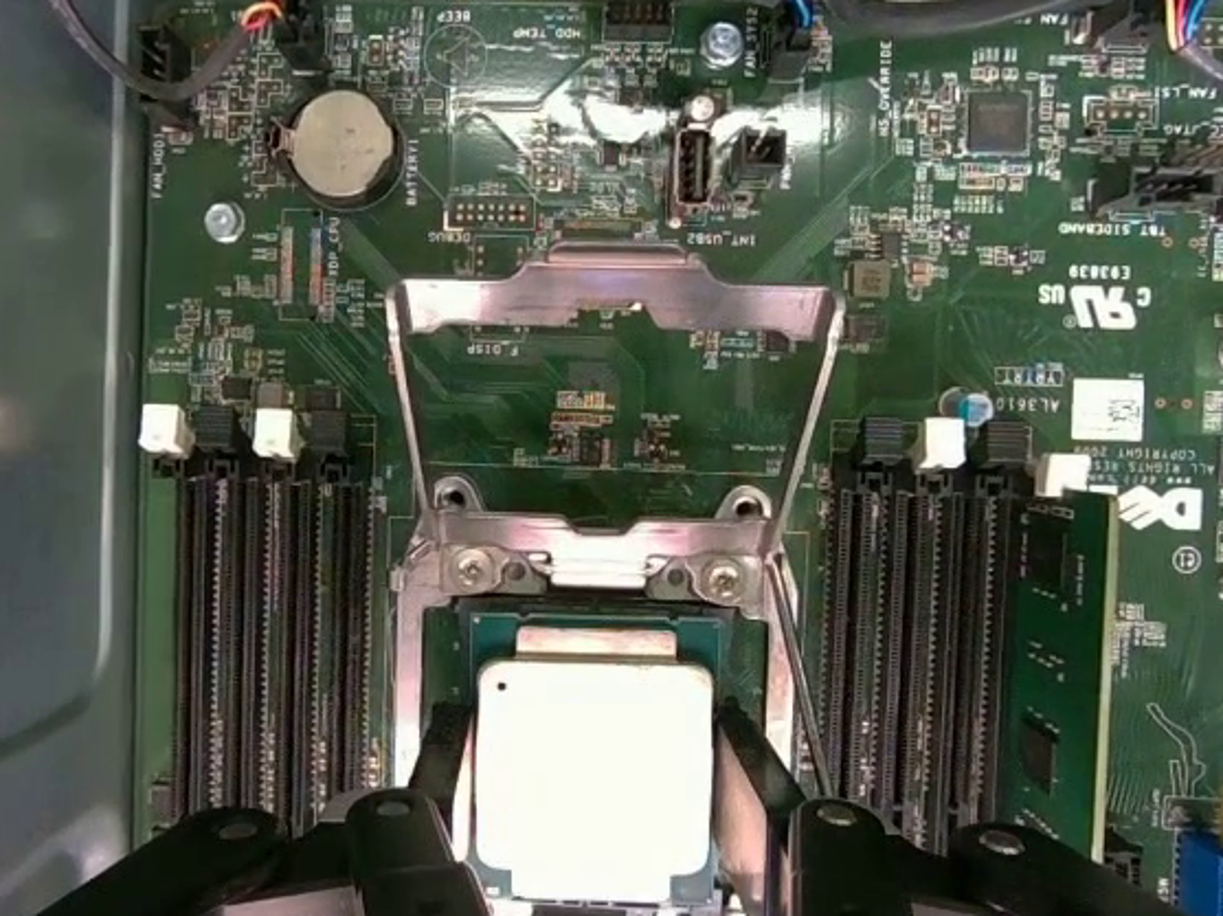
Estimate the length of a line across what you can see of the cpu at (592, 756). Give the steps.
Actual size: about 4.2 cm
Opposite edges: (589, 898), (595, 661)
Size in pixels = sqrt((595 - 589)^2 + (898 - 661)^2) = 237 px
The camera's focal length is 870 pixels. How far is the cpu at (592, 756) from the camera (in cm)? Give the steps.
Depth = focal length * actual size / size in pixels = 870 * 4.2 / 237 = 15.4 cm
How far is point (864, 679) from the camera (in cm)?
16.4
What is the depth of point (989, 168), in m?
0.16
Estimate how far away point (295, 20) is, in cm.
15.4
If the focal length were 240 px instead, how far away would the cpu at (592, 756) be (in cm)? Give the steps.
Depth = focal length * actual size / size in pixels = 240 * 4.2 / 237 = 4.3 cm
